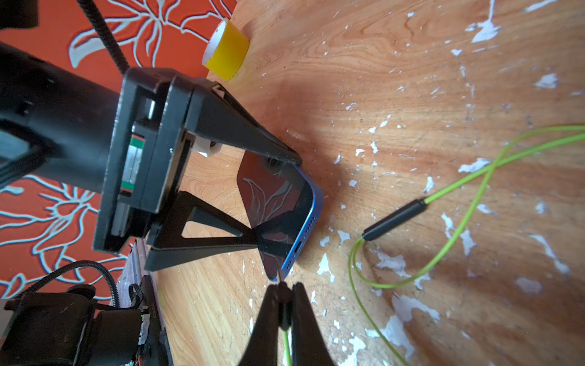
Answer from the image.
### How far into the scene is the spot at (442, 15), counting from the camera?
138 mm

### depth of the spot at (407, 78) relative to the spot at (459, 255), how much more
46 mm

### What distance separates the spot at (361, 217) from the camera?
135 mm

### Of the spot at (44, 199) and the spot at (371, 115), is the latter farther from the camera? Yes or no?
no

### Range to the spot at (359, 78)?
173 mm

